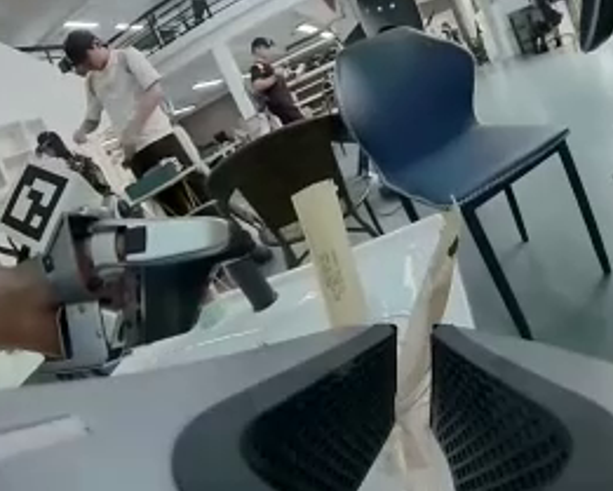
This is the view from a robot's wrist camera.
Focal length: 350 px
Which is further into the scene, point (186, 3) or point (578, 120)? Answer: Point (186, 3)
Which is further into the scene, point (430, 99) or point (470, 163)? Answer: Point (430, 99)
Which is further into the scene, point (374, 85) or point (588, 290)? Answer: Point (374, 85)
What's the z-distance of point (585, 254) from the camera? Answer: ~824 mm
